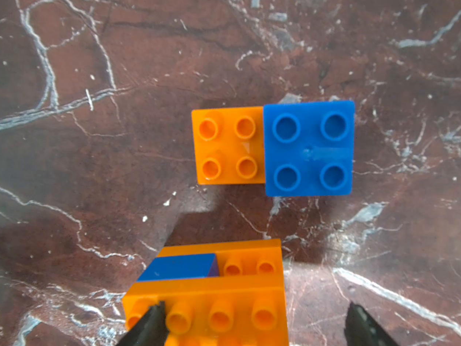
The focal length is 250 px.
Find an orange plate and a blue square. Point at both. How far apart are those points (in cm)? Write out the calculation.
Orange plate: pixel (227, 320), depth: about 9.4 cm
Blue square: pixel (308, 136), depth: about 8.8 cm
Gap across the image: about 7.0 cm
Depth gap = 9.4 - 8.8 = 0.6 cm
Straight-line distance = sqrt(gap across the image^2 + depth gap^2) = sqrt(7.0^2 + 0.6^2) = 7.0 cm
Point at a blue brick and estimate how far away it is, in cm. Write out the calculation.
Position in the image: (188, 266)
Edges: (145, 269), (218, 264)
Size in the image = sqrt((218 - 145)^2 + (269 - 264)^2) = 73 px
True size: about 3.3 cm
Depth = focal length * true size / size in the image = 250 * 3.3 / 73 = 11.3 cm
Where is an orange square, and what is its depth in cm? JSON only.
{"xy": [229, 156], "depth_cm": 11.0}
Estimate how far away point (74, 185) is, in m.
0.131
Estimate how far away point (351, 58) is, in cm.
10.9
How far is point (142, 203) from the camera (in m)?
0.130
